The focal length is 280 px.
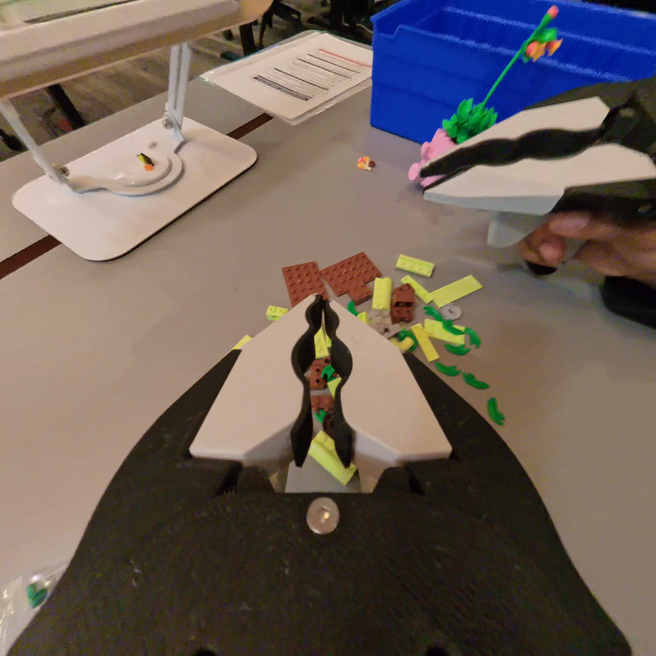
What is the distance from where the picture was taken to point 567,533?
164 mm

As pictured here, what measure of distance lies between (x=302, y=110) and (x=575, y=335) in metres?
0.43

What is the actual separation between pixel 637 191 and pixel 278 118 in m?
0.41

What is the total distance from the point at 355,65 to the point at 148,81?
2.21 meters

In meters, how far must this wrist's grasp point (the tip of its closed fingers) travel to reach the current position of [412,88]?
0.32

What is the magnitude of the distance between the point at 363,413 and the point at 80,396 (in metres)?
0.22

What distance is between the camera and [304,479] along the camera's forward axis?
175 mm

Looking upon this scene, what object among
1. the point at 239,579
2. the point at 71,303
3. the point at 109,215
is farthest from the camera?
the point at 109,215

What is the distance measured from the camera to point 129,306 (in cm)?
23.3

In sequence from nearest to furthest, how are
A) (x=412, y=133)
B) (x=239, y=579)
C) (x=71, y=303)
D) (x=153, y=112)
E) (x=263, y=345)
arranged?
(x=239, y=579)
(x=263, y=345)
(x=71, y=303)
(x=412, y=133)
(x=153, y=112)

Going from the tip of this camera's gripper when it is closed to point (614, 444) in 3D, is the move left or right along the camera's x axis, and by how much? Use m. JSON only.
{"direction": "right", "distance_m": 0.196}

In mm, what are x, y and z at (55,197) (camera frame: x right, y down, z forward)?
(-288, -138, 290)

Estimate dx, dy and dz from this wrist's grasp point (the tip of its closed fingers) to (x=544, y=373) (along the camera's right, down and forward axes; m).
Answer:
(0.167, 0.050, 0.060)

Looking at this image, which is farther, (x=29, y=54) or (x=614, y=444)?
(x=614, y=444)

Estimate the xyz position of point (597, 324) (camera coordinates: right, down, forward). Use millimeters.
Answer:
(230, -3, 235)

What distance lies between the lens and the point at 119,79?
6.076 feet

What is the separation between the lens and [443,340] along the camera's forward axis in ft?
0.73

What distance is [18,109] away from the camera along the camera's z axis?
1.63 m

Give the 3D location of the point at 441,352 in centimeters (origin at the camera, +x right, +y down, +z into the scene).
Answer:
(9.1, 2.0, 21.9)

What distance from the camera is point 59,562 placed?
152mm

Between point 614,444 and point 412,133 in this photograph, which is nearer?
point 614,444

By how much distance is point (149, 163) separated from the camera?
304 mm

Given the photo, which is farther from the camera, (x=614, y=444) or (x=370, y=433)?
(x=614, y=444)

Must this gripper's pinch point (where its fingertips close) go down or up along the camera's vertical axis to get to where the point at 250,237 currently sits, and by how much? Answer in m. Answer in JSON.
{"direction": "up", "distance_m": 0.076}

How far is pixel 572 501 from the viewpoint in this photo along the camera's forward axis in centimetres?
17.2

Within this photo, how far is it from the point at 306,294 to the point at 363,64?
1.616 ft

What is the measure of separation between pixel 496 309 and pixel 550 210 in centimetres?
11.1
